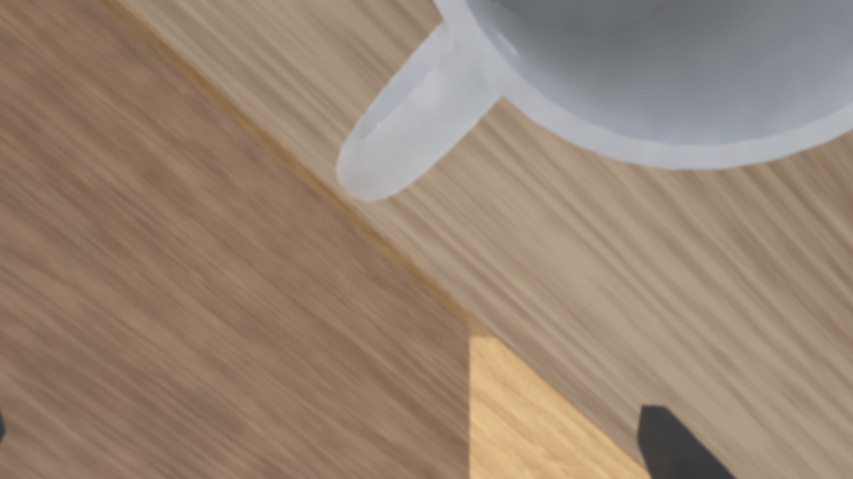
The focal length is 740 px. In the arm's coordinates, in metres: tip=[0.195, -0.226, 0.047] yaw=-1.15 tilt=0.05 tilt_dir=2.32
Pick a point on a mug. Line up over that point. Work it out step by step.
Mug: at (682, 34)
Where the gripper would land: (398, 163)
Gap right in the image ≈ 0.061 m
Gap up in the image ≈ 0.041 m
Image right, in the arm's axes = (cos(yaw), sin(yaw)) = (cos(-1.15), sin(-1.15)) = (0.408, -0.913)
Image up, in the arm's axes = (-sin(yaw), cos(yaw)) = (0.913, 0.408)
Move = gap right · image right + gap up · image up = 0.061 · (0.408, -0.913) + 0.041 · (0.913, 0.408) = (0.062, -0.039) m
Goal = tip + move = (0.195, -0.226) + (0.062, -0.039) = (0.257, -0.265) m
Length of the move = √(0.062² + (-0.039)²) = 0.073 m
Already lined up (within 0.02 m)? 0.073 ≥ 0.02, so no
